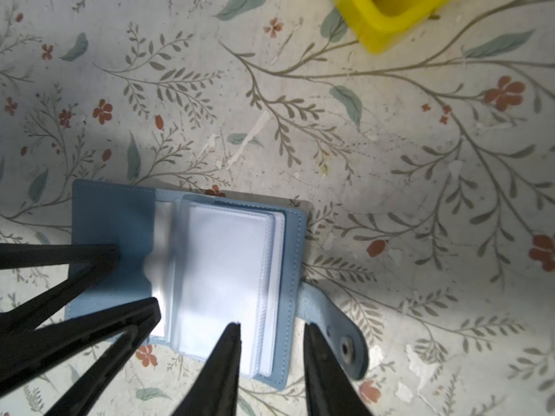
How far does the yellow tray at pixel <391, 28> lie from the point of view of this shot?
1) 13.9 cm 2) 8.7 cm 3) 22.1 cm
2) 8.7 cm
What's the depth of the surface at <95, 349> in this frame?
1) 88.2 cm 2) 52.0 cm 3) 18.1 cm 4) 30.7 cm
3) 18.1 cm
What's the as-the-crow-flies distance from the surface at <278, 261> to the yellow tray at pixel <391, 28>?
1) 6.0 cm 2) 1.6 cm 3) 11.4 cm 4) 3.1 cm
3) 11.4 cm
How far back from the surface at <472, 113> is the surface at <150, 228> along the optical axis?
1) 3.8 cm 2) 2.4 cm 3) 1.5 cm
1) 3.8 cm
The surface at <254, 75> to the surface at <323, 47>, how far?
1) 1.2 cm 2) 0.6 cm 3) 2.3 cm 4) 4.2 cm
4) 4.2 cm
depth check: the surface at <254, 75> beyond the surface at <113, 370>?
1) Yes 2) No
1) Yes
